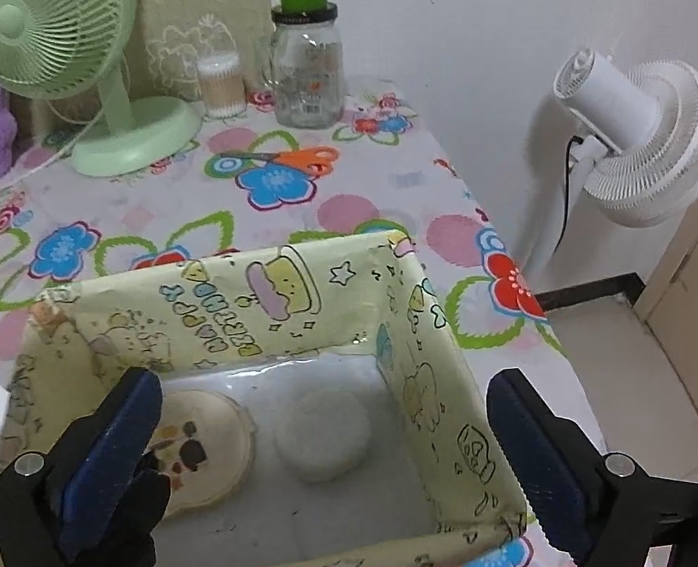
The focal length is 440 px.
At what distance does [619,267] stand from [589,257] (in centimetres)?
16.4

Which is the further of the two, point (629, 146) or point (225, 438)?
point (629, 146)

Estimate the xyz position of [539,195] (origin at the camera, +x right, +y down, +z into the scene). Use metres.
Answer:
(0.392, -0.174, 0.822)

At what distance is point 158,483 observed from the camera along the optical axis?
0.343ft

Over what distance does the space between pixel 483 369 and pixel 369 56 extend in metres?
0.480

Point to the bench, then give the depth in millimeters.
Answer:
(256, 187), 405 millimeters

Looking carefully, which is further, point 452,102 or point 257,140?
point 452,102

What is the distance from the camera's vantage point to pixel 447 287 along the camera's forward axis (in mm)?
321

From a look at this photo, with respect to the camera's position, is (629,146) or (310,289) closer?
(310,289)

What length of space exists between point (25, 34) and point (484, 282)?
0.448m

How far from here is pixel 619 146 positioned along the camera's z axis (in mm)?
537

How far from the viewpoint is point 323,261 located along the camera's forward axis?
212 millimetres

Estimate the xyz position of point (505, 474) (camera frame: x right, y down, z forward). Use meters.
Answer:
(0.054, 0.066, 0.132)

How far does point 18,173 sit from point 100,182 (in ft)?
0.558

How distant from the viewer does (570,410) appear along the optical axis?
250 mm

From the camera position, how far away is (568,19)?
0.547m

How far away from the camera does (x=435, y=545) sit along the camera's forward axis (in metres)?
0.122

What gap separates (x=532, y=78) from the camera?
62.5 cm
